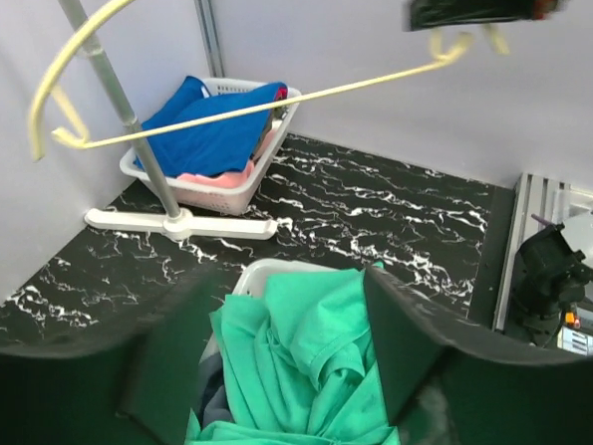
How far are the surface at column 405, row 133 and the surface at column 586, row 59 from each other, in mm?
337 millimetres
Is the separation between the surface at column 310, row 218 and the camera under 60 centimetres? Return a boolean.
False
